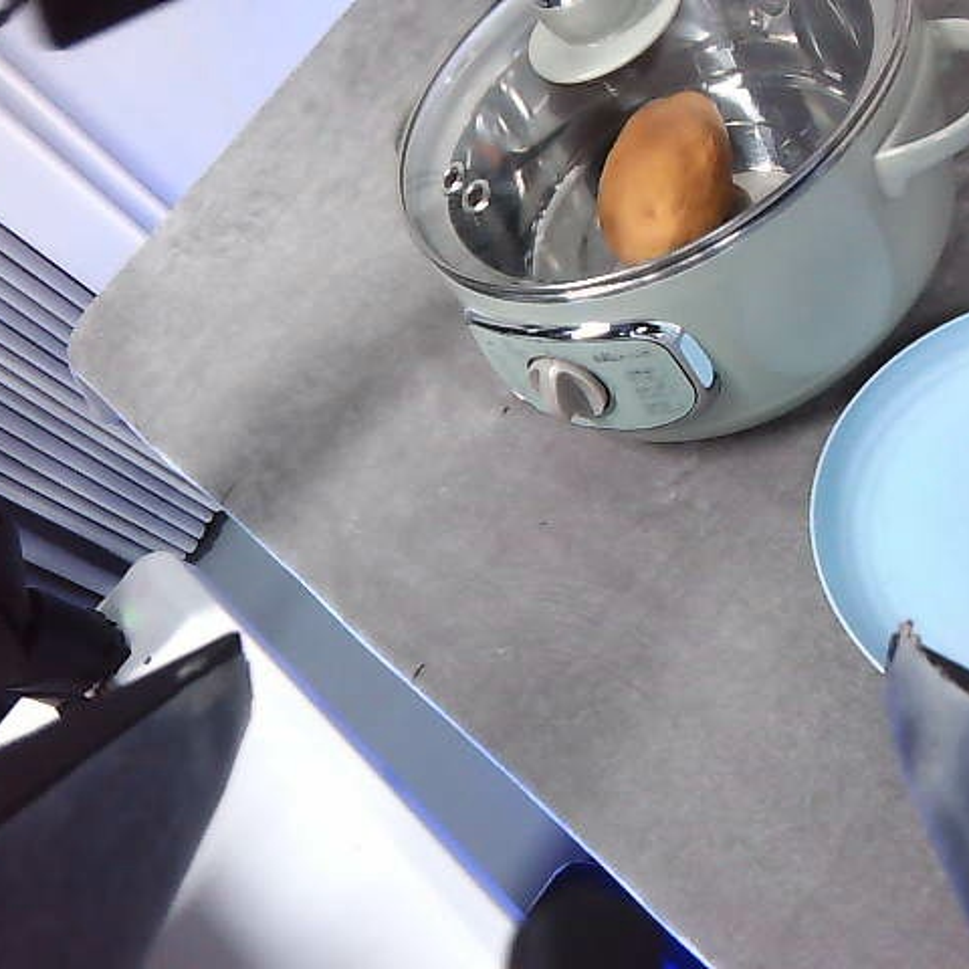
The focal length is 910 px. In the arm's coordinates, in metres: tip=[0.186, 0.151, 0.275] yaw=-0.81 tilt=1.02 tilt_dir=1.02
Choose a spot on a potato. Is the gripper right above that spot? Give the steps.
Potato: at (665, 182)
Spot straight below the gripper: (840, 927)
Offset right in the image ≈ -0.015 m
Offset up in the image ≈ 0.293 m
Image right, in the arm's axes = (cos(yaw), sin(yaw)) = (cos(-0.81), sin(-0.81)) = (0.689, -0.724)
Image up, in the arm's axes = (-sin(yaw), cos(yaw)) = (0.724, 0.689)
Move = offset right × image right + offset up × image up = -0.015 × (0.689, -0.724) + 0.293 × (0.724, 0.689) = (0.202, 0.213) m
New position = tip + move = (0.186, 0.151) + (0.202, 0.213) = (0.388, 0.364) m
Length of the move = √(0.202² + 0.213²) = 0.294 m
Lined up (within 0.02 m)? 0.294 ≥ 0.02, so no
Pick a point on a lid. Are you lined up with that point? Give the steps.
Lid: at (507, 146)
Spot straight below the gripper: (840, 927)
Offset right in the image ≈ -0.098 m
Offset up in the image ≈ 0.361 m
Image right, in the arm's axes = (cos(yaw), sin(yaw)) = (cos(-0.81), sin(-0.81)) = (0.689, -0.724)
Image up, in the arm's axes = (-sin(yaw), cos(yaw)) = (0.724, 0.689)
Move = offset right × image right + offset up × image up = -0.098 × (0.689, -0.724) + 0.361 × (0.724, 0.689) = (0.194, 0.320) m
New position = tip + move = (0.186, 0.151) + (0.194, 0.320) = (0.380, 0.471) m
Length of the move = √(0.194² + 0.320²) = 0.374 m
Lined up (within 0.02 m)? 0.374 ≥ 0.02, so no
